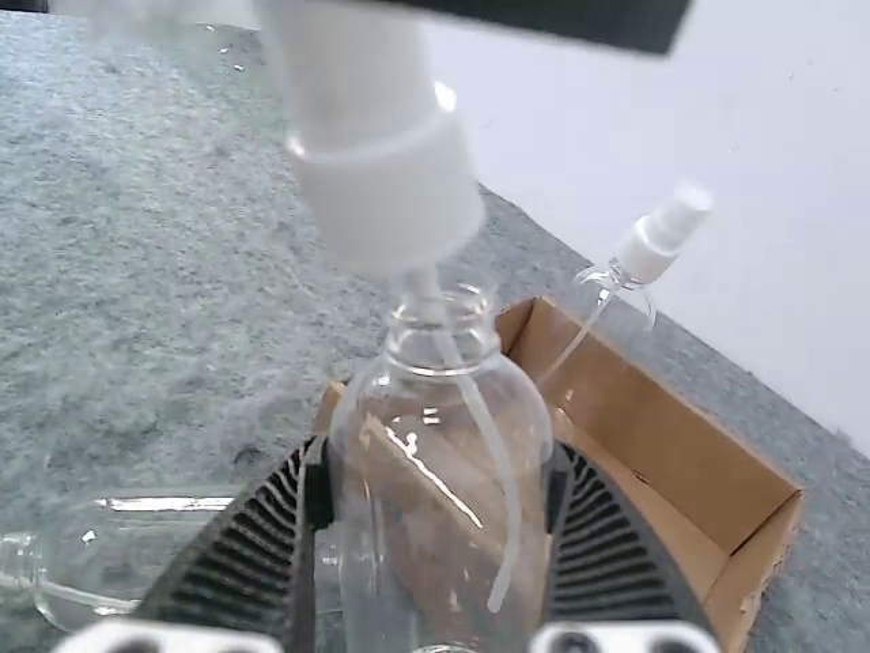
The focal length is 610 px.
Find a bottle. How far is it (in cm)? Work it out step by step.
Location: (442, 436)
Edges: (331, 462), (547, 462)
Size in pixels = 547 - 331 = 216 px
Real size: about 4.1 cm
Depth = focal length * real size / size in pixels = 610 * 4.1 / 216 = 11.6 cm
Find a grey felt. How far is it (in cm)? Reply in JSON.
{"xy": [180, 316], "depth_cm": 30.6}
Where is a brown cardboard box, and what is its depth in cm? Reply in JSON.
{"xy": [721, 506], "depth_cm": 32.6}
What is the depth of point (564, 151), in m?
0.53
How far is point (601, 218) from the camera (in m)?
0.53
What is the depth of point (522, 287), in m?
0.48
